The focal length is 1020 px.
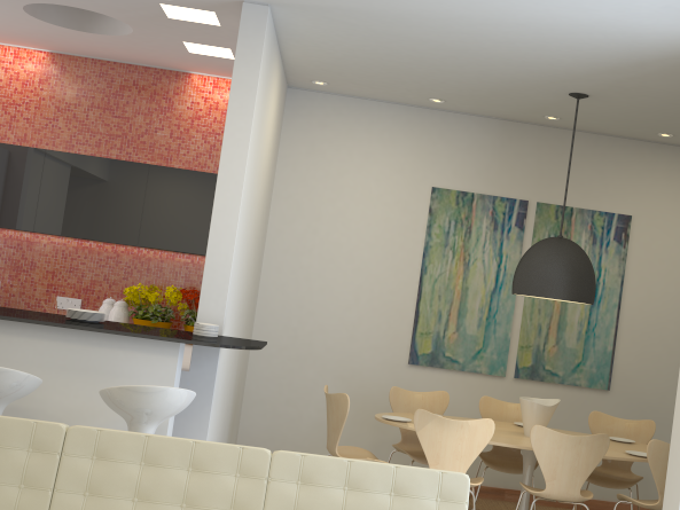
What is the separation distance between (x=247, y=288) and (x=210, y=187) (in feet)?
4.00

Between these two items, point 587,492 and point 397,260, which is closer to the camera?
point 587,492

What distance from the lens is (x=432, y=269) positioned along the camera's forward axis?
849cm

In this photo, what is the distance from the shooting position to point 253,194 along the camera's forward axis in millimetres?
6789

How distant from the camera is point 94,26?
301 inches

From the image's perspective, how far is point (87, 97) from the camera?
28.0 ft

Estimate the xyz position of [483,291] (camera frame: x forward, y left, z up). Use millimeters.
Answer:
(8495, -1210, -310)

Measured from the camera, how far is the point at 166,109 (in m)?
8.54

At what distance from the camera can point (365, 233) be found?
8.52 meters

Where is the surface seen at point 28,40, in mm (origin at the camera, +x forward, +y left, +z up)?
(8276, 2473, 1708)

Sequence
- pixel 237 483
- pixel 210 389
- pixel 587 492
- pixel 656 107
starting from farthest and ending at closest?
pixel 656 107 > pixel 587 492 > pixel 210 389 > pixel 237 483

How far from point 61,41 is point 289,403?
3415 millimetres

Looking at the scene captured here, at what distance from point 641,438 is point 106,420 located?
423 cm

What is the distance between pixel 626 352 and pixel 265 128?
3.73 m

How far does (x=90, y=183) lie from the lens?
816 cm

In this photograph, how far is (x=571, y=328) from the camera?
8.49 metres

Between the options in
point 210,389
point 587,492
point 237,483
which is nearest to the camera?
point 237,483

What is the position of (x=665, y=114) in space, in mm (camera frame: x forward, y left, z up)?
(7421, -2429, 1053)

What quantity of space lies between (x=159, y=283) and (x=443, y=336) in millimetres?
2385

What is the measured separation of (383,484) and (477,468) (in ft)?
15.5

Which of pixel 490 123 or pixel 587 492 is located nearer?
pixel 587 492

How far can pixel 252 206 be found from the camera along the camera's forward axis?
6839 millimetres

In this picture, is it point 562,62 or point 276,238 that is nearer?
point 562,62
